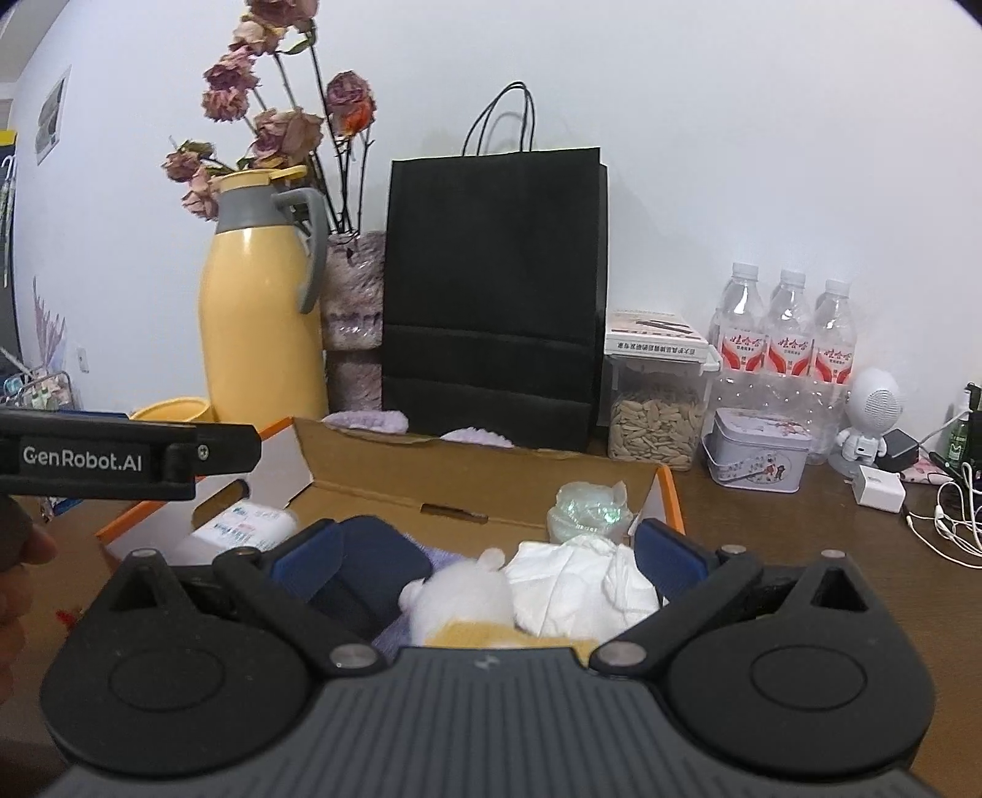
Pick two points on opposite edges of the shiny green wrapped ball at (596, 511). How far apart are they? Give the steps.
Real span ≈ 5.8 cm
Endpoints: (546, 513), (631, 511)
Span in the image = √((631 - 546)² + (513 - 511)²) = 85 px
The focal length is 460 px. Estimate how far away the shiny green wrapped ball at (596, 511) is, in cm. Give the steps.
Distance from the camera = focal length · real span / span in the image = 460 · 5.8 / 85 = 31.4 cm
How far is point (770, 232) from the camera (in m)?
0.447
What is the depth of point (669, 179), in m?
0.470
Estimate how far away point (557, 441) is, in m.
0.495
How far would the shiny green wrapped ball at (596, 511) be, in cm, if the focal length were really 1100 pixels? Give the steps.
Distance from the camera = focal length · real span / span in the image = 1100 · 5.8 / 85 = 75.1 cm
